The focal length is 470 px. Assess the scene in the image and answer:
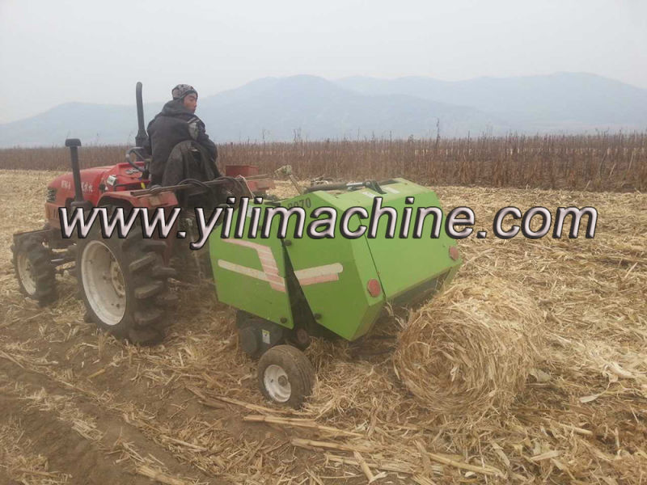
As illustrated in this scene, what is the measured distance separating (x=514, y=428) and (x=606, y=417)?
0.62 metres

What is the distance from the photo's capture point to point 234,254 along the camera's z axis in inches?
140

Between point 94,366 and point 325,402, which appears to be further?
point 94,366

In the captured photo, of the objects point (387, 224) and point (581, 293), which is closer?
point (387, 224)

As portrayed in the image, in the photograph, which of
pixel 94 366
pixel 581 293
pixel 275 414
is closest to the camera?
pixel 275 414

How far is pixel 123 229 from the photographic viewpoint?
393 cm

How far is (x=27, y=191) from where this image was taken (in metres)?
16.1

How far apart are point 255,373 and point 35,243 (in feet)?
10.9

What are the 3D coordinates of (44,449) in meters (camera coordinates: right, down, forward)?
(-1.78, 1.31, 3.01)

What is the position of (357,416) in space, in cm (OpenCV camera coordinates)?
(22, 109, 297)

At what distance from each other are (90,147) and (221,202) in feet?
100

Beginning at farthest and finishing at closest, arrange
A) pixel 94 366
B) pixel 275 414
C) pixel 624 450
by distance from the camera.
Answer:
1. pixel 94 366
2. pixel 275 414
3. pixel 624 450

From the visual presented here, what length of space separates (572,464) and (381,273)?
1442 millimetres

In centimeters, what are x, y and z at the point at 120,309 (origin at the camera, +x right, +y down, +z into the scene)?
(-191, 63, 447)

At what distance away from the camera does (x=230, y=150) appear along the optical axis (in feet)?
65.6

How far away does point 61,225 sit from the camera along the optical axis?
5.07 meters

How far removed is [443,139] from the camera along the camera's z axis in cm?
1848

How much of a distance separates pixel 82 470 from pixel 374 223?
2.32 meters

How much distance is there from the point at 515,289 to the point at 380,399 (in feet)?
4.78

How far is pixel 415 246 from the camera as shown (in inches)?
132

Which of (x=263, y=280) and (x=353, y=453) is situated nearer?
(x=353, y=453)

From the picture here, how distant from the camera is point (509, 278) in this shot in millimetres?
5227

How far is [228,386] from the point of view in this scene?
138 inches
